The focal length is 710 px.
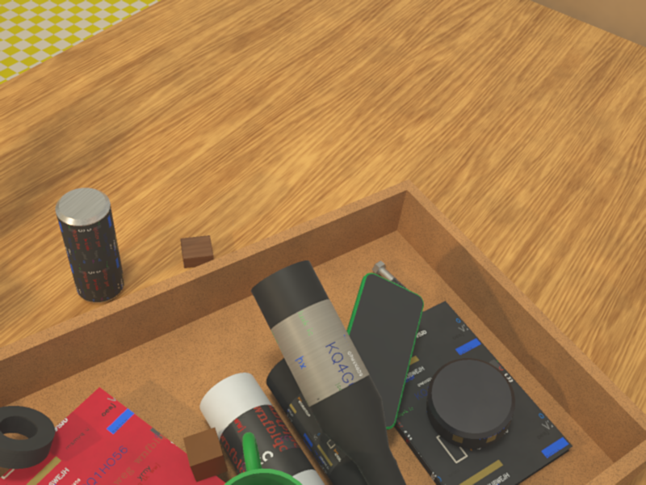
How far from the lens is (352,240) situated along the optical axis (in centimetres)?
86.7

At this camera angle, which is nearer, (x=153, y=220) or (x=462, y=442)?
(x=462, y=442)

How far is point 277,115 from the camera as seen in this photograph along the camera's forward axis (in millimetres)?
1051

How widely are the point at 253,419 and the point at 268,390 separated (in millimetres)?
91

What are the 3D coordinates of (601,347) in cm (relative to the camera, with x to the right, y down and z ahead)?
(32.0, 12.1, 82.1)

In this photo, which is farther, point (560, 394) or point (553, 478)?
point (560, 394)

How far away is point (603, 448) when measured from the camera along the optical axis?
72.8 cm

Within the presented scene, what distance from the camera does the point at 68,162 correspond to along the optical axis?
3.096 feet

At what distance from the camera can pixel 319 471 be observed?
68.8cm

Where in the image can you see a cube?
(205,454)

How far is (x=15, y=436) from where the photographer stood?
0.683 meters

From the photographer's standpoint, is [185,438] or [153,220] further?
[153,220]

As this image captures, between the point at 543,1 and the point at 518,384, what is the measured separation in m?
0.858

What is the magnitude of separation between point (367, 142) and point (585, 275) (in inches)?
13.79

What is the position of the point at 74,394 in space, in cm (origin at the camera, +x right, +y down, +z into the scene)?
(-25.0, 15.3, 71.9)

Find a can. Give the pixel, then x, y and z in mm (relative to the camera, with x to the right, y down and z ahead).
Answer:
[470, 402], at (143, 156, 694)

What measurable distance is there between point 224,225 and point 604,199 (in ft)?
1.724

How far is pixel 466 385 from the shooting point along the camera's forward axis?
0.705 metres

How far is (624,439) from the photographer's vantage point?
697mm

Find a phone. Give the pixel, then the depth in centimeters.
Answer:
(385, 336), 71.0 centimeters
